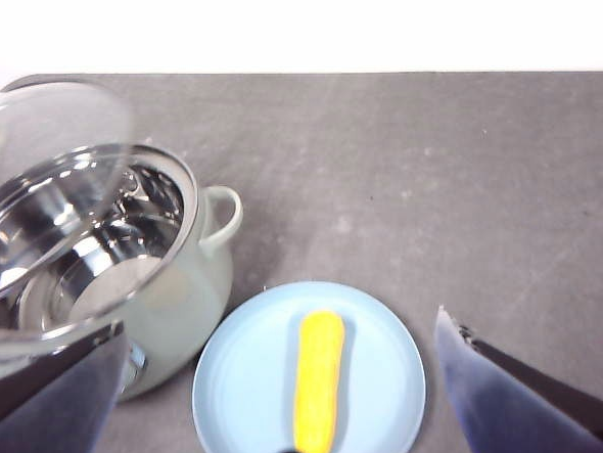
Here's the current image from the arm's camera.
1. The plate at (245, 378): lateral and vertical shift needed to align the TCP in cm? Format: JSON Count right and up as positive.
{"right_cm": -3.5, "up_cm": -19.8}
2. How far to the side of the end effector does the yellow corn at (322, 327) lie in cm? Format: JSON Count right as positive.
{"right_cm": 3.5}
